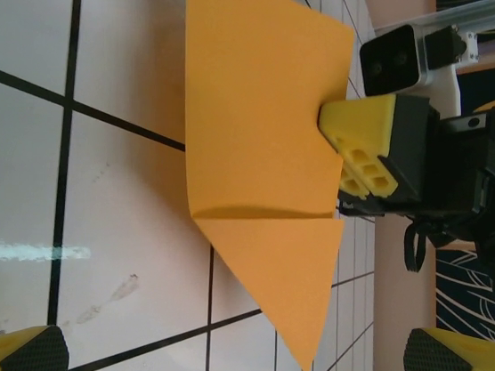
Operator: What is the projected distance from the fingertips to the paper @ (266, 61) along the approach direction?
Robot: 110 mm
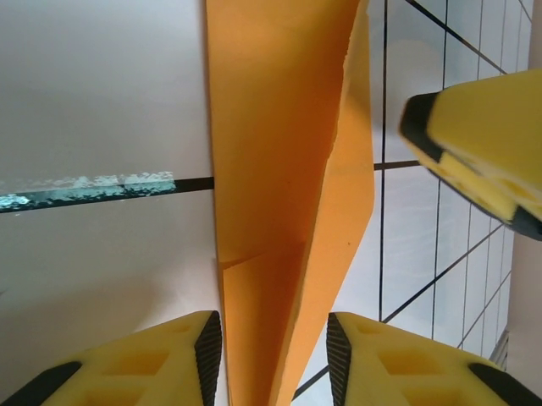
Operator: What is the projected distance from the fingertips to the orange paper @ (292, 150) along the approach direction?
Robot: 61 mm
